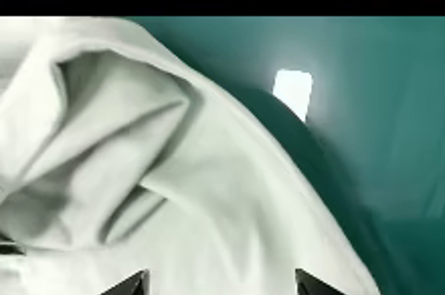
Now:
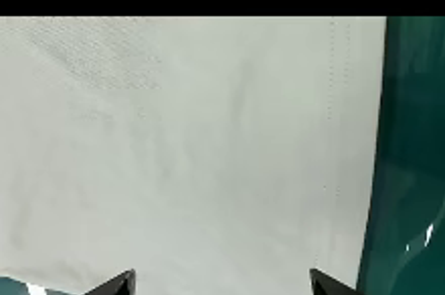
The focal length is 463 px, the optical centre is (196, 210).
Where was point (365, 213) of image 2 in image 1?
out of view
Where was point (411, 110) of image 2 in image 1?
out of view
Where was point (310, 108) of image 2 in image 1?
out of view
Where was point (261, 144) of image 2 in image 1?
out of view
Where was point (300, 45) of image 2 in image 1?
out of view
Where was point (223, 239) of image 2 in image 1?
out of view
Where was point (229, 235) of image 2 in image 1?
out of view
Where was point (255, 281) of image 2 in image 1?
out of view
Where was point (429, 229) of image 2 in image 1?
out of view
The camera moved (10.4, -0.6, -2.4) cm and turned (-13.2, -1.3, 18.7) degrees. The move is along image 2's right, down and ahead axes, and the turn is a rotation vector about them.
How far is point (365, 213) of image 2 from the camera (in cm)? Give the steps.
Same point in image 1: out of view, so can't triangulate
Estimated depth ≈ 20.7 cm
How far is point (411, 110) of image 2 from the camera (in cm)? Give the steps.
Same point in image 1: out of view, so can't triangulate
Estimated depth ≈ 18.1 cm
